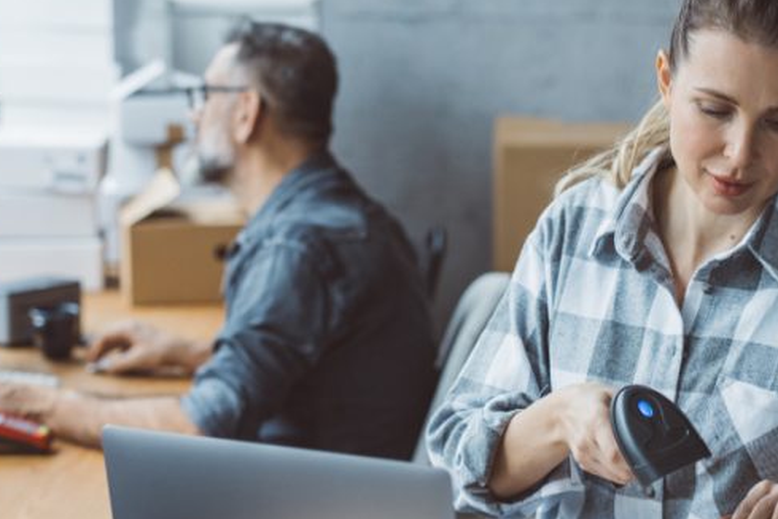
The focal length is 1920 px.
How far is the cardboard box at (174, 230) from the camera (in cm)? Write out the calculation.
Endpoints: (167, 170), (167, 307)
Real size ≈ 30.1 cm
Apparent size = 307 − 170 = 137 px
Depth = focal length × real size ÷ apparent size = 1920 × 30.1 ÷ 137 = 421.8 cm
